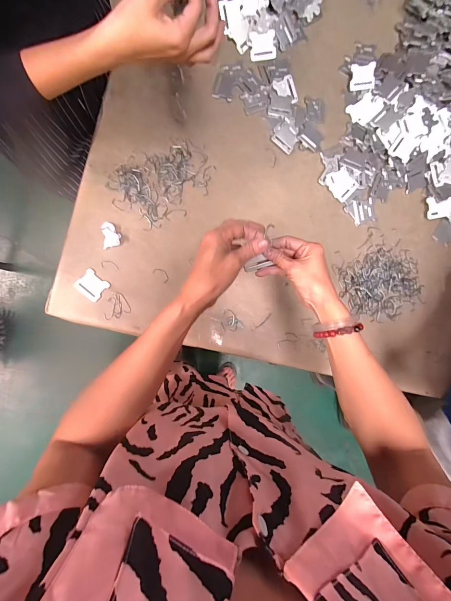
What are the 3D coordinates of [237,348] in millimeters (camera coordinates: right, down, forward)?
(24, 95, 574)

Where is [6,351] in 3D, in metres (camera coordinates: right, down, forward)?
(-0.940, 0.218, 1.257)

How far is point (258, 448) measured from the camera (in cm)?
31.7

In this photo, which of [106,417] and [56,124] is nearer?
[106,417]

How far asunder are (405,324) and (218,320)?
0.40 meters

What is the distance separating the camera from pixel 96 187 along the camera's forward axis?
1.817ft

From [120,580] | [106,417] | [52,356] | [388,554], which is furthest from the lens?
[52,356]

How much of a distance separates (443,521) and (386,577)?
9.3 cm

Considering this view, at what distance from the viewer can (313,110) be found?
60.8 cm

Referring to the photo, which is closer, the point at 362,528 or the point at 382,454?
the point at 362,528

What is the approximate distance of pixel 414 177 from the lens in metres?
0.64

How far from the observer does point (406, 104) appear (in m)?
0.61

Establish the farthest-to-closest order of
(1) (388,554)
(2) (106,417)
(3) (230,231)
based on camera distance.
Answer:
1. (3) (230,231)
2. (2) (106,417)
3. (1) (388,554)

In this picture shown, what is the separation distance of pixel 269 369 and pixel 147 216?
963 mm

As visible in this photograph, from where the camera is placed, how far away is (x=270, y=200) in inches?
23.59

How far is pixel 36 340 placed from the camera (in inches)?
51.97

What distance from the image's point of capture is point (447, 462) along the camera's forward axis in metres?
0.56

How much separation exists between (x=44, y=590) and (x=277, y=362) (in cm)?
48.2

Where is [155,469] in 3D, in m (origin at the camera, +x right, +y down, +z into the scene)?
(-0.059, 0.143, 0.246)

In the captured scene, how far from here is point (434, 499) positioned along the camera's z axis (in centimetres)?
25.9

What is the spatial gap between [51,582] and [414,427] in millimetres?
367

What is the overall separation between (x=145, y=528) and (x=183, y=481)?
0.06m

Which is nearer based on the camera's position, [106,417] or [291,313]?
[106,417]
